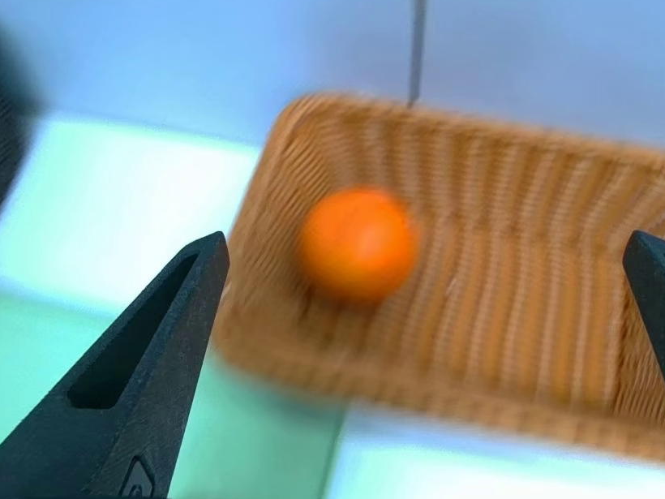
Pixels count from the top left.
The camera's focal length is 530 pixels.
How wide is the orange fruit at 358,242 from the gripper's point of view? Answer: 7.6 cm
